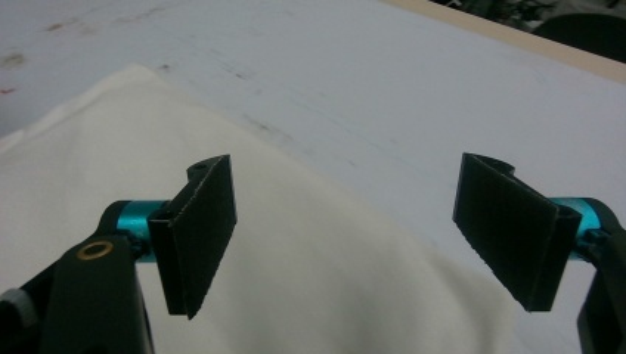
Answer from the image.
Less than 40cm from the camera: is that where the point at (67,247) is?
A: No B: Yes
B
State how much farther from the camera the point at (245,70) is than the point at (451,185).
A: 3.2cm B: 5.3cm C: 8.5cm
C
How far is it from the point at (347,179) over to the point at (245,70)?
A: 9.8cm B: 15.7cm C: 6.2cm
B
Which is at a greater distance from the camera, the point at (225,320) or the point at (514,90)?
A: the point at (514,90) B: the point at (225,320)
A
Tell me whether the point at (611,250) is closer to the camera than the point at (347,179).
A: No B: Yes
B
